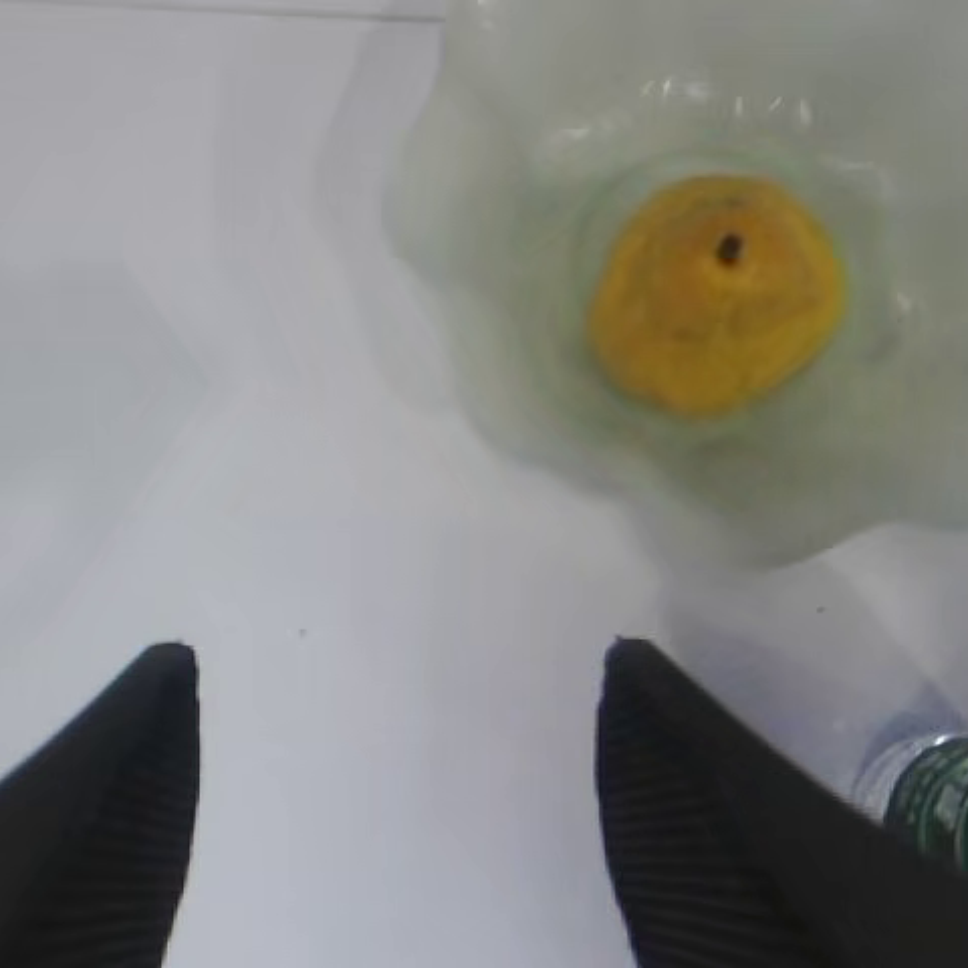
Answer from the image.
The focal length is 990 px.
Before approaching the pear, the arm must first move 8.2 cm to the right and 2.2 cm up.
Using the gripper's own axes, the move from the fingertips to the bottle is 13.9 cm to the right, 9.4 cm down and 10.3 cm forward.
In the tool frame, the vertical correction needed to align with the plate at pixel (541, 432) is 3.7 cm down.
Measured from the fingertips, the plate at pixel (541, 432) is 21.9 cm away.
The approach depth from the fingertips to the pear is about 15.4 cm.
